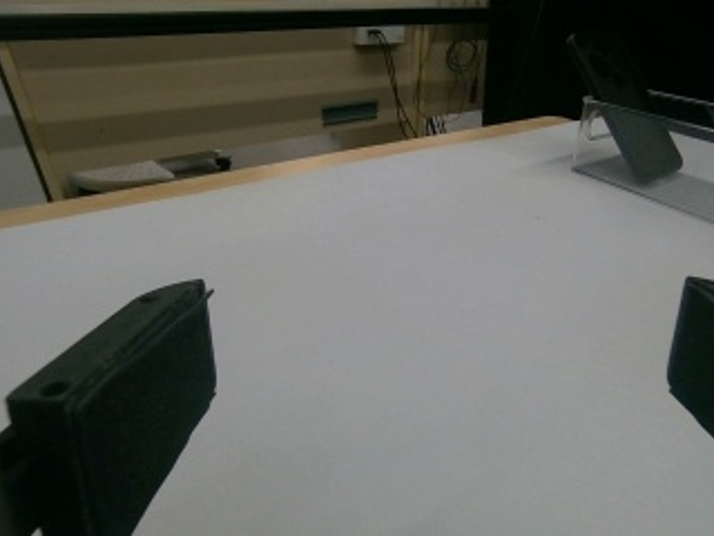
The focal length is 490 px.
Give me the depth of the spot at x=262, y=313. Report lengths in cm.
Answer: Maybe 29.1 cm.
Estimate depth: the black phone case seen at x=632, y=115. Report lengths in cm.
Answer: 41.9 cm from the camera.
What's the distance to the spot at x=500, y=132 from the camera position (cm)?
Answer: I'd say 64.4 cm.
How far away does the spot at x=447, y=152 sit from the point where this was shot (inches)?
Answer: Somewhere near 21.3 in.
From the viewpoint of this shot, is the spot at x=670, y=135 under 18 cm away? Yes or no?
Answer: No.
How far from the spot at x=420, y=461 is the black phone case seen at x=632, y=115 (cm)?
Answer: Straight line: 38.1 cm.
